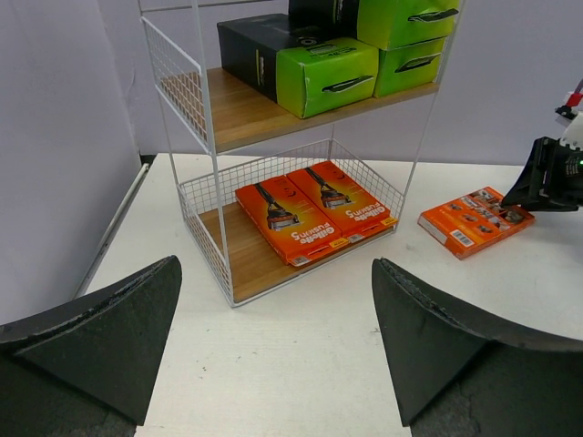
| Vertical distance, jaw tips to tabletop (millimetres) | 301 |
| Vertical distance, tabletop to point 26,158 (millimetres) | 172 |
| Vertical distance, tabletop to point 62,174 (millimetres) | 114 |
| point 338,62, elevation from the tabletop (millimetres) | 297 |
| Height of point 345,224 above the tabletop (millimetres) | 38 |
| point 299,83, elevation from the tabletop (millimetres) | 282 |
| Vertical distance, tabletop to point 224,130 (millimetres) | 244 |
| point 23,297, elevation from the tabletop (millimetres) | 41 |
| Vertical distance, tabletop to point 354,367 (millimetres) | 0 |
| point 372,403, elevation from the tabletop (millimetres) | 0 |
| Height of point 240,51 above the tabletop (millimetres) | 279 |
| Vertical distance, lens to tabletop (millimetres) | 415 |
